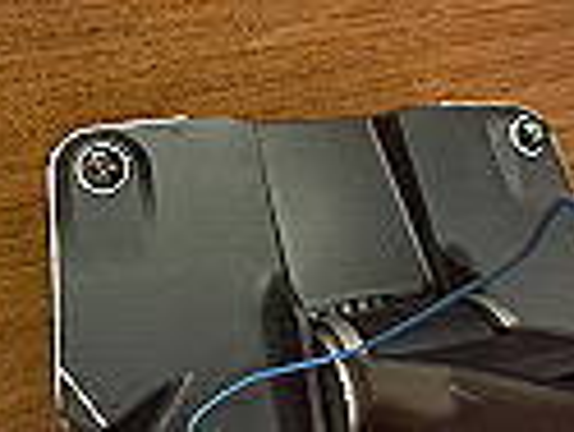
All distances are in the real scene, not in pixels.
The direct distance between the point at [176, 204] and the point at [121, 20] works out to 0.478 metres.
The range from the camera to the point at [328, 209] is 0.523 metres.
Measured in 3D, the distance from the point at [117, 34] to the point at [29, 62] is 0.159 metres.
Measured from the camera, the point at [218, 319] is 0.416 metres away.
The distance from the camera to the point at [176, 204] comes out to 0.443 metres.
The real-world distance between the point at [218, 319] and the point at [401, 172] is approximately 0.305 metres.
